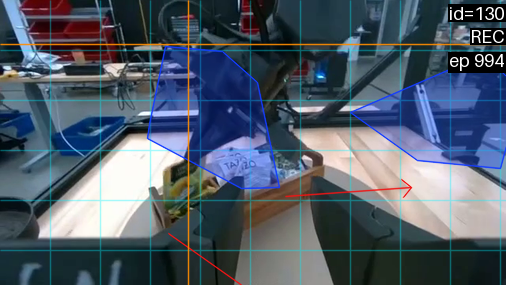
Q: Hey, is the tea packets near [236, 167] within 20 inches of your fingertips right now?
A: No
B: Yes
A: B: Yes
